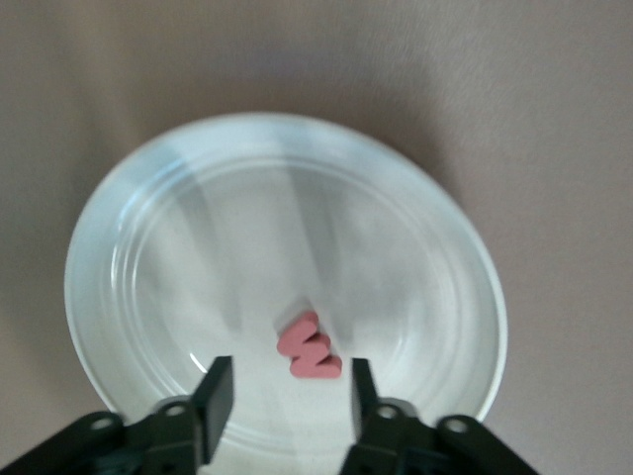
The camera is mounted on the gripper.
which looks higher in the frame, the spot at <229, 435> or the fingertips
The fingertips.

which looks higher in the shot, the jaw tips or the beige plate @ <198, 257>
The beige plate @ <198, 257>.

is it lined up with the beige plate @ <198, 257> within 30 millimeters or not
Nope.

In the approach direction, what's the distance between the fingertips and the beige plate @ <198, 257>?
2.5 centimeters.

